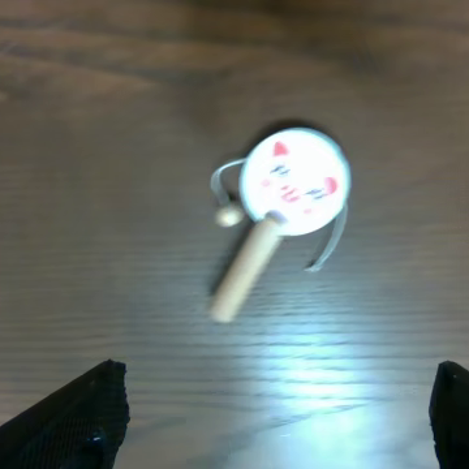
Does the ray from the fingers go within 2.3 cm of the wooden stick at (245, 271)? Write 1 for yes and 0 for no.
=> 0
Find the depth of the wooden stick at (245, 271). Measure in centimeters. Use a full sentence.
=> Seen from the camera, the wooden stick at (245, 271) lies at a depth of 21.0 cm.
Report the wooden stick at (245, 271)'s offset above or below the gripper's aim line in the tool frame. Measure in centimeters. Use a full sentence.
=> The up/down move of the end effector in its own frame that lines it up with the wooden stick at (245, 271) is 3.6 cm down.
